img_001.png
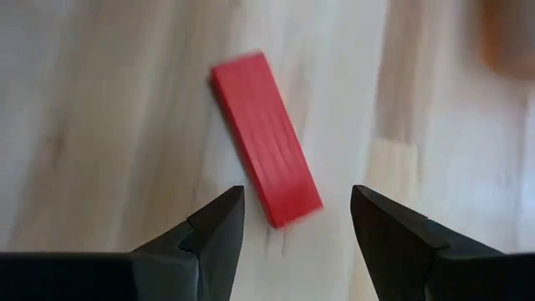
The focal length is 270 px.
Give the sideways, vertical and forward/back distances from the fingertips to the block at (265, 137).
13 millimeters to the left, 13 millimeters up and 39 millimeters forward
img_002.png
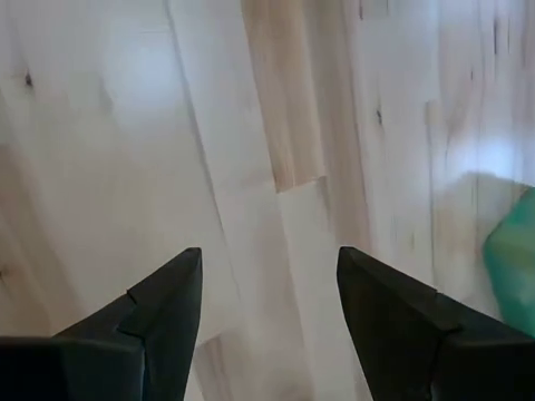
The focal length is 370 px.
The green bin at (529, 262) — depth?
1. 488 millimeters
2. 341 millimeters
2. 341 millimeters
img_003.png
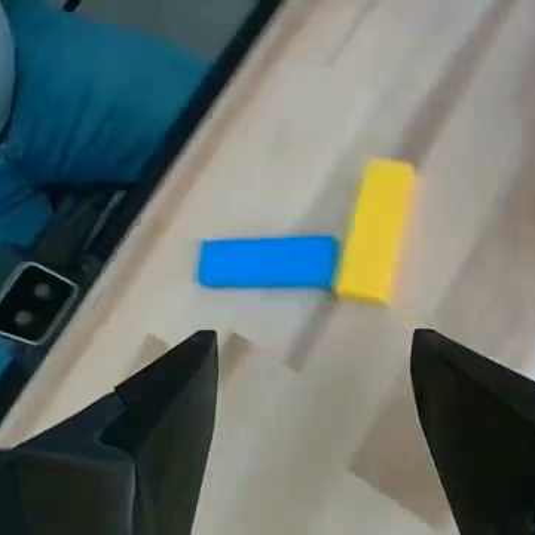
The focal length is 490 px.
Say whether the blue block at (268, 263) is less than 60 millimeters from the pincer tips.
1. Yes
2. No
2. No
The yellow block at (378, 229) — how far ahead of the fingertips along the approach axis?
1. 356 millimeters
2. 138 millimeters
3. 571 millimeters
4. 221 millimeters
2. 138 millimeters
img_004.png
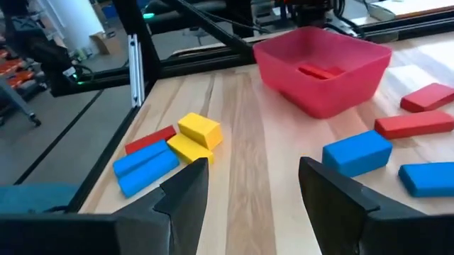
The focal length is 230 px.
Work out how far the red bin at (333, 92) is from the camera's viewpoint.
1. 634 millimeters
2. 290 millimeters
2. 290 millimeters
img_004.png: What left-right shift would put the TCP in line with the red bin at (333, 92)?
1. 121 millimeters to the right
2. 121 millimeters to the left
1. 121 millimeters to the right
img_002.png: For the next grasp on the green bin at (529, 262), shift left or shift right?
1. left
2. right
2. right
